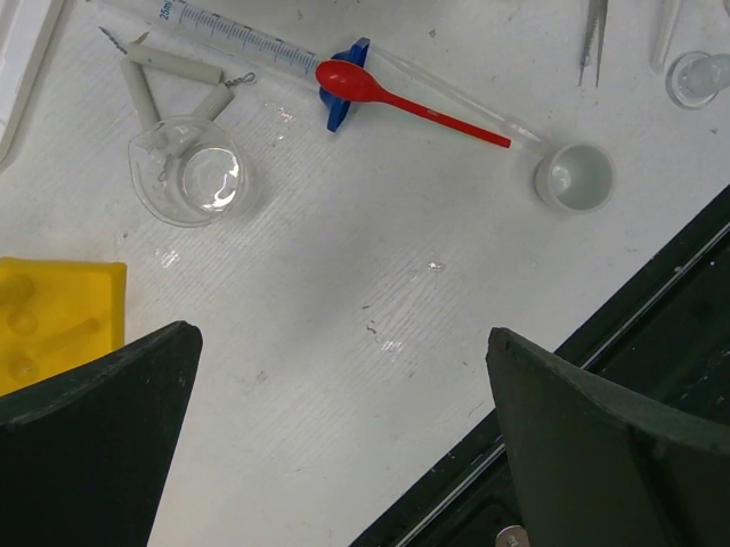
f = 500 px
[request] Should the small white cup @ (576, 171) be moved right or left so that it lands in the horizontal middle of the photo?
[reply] Left
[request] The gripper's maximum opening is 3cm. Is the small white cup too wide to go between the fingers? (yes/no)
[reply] Yes
